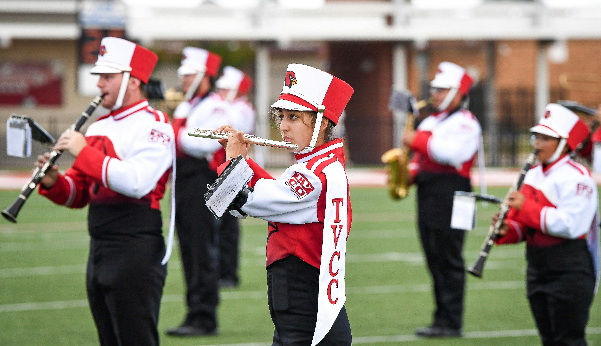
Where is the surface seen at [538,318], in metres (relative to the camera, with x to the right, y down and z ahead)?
(1.55, 0.95, 9.25)

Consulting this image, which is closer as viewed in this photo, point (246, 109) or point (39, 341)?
point (39, 341)

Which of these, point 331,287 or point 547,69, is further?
point 547,69

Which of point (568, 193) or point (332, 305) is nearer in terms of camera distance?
point (332, 305)

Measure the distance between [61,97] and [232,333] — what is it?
39.0 m

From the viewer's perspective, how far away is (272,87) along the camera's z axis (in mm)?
78125

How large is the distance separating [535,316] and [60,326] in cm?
503

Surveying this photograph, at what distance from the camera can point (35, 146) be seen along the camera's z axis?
44031 mm

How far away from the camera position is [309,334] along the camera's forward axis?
6512 millimetres

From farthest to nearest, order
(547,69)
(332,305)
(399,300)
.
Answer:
(547,69), (399,300), (332,305)

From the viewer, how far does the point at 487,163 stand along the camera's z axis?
4766 cm

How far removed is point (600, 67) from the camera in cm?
7425

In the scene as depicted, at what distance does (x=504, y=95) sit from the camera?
58.3 meters

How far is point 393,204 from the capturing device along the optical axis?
30.7 metres

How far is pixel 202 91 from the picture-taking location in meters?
13.9

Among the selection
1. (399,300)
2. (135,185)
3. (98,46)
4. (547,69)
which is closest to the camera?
(135,185)

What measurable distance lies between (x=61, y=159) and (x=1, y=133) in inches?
154

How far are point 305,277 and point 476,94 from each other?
196 feet

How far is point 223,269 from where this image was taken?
1631cm

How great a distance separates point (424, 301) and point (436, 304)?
2361 mm

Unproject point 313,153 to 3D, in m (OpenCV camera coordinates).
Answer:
(0.06, -0.09, 6.66)

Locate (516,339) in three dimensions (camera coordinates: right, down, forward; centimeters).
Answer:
(183, 141, 1205)

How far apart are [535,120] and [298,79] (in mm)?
44228
